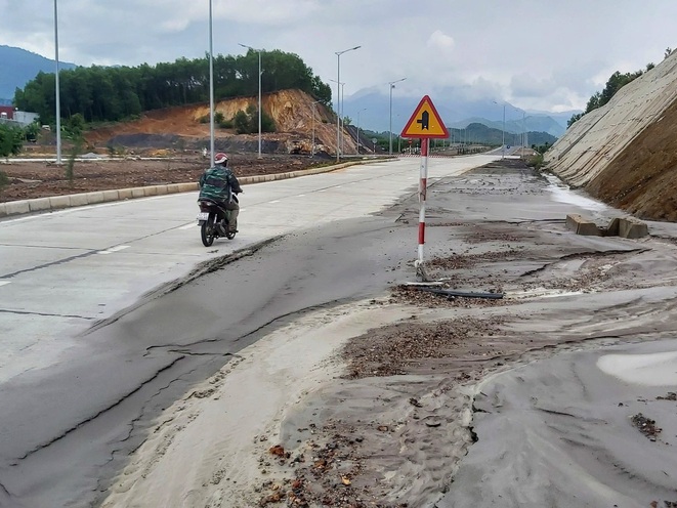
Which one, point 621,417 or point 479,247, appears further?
point 479,247

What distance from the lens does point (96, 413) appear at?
17.2 ft

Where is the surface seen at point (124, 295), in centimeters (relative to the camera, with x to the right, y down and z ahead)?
(-238, 46, 872)

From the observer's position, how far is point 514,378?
17.0ft

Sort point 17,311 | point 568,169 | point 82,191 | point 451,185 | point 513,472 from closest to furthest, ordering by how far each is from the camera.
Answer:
point 513,472, point 17,311, point 82,191, point 451,185, point 568,169

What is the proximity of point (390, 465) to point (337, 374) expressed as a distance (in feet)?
5.60

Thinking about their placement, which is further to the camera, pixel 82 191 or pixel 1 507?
pixel 82 191

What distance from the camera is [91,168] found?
36.6 metres

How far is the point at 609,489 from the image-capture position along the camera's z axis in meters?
3.60

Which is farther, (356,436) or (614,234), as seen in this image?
(614,234)

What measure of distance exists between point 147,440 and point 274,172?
119 ft

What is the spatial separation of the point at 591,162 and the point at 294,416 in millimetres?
31914

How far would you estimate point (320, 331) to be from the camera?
725cm

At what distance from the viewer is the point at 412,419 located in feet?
15.1

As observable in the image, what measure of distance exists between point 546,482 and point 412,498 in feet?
2.22

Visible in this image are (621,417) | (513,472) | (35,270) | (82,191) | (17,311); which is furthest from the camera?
(82,191)

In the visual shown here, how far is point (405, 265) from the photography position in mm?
10848

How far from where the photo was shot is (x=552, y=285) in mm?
9078

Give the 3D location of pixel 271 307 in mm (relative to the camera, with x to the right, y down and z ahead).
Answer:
(-714, 586, 8327)

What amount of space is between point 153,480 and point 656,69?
4732 cm

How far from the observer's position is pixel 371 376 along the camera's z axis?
5.49m

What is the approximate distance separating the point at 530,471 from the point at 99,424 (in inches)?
111

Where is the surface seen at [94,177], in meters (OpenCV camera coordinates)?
(-9.33, -2.94, 30.11)
